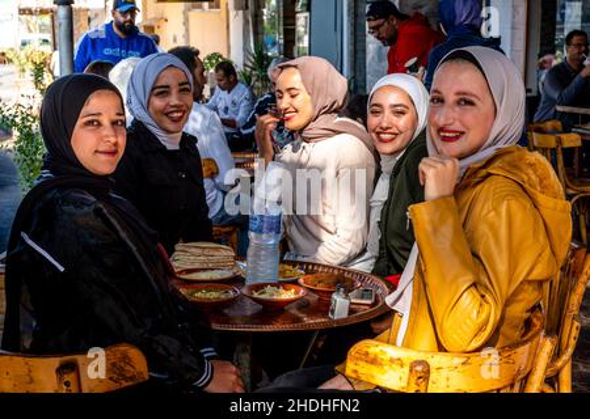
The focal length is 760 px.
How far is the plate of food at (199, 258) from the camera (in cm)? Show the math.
Endpoints: (170, 258), (235, 254)
Real size ~ 28.7 cm
Size in the image = sqrt((235 - 170)**2 + (258 - 254)**2) = 65 px
Depth = focal length * real size / size in the image = 760 * 28.7 / 65 = 335.6 cm
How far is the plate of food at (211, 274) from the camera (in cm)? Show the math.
Endpoints: (176, 276), (239, 273)
Real size ~ 26.2 cm
Size in the image = sqrt((239 - 176)**2 + (276 - 273)**2) = 63 px
Depth = focal length * real size / size in the image = 760 * 26.2 / 63 = 316.1 cm
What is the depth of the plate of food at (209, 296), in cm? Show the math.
Endpoints: (181, 293), (240, 293)
Real size ~ 21.9 cm
Size in the image = 240 - 181 = 59 px
Depth = focal length * real size / size in the image = 760 * 21.9 / 59 = 282.1 cm
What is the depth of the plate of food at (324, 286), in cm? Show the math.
Endpoints: (297, 281), (358, 285)
Real size ~ 23.5 cm
Size in the image = sqrt((358 - 297)**2 + (285 - 281)**2) = 61 px
Depth = focal length * real size / size in the image = 760 * 23.5 / 61 = 292.8 cm
